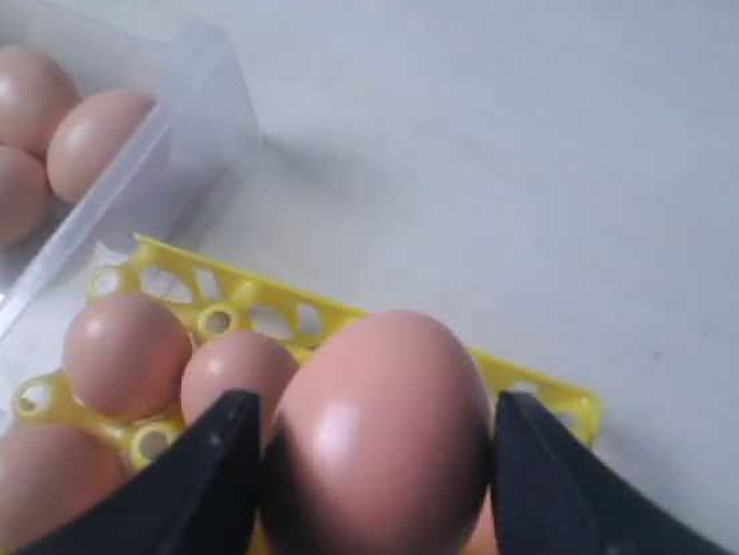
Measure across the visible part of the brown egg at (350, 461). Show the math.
Actual size ≈ 3.9 cm
Edges: (262, 461), (491, 461)
Size in pixels = 491 - 262 = 229 px
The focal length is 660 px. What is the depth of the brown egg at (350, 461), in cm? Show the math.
Depth = focal length · actual size / size in pixels = 660 · 3.9 / 229 = 11.2 cm
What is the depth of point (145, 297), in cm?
23.3
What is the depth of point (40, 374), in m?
0.26
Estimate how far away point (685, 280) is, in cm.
31.0
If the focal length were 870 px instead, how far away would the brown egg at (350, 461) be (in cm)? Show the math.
Depth = focal length · actual size / size in pixels = 870 · 3.9 / 229 = 14.8 cm
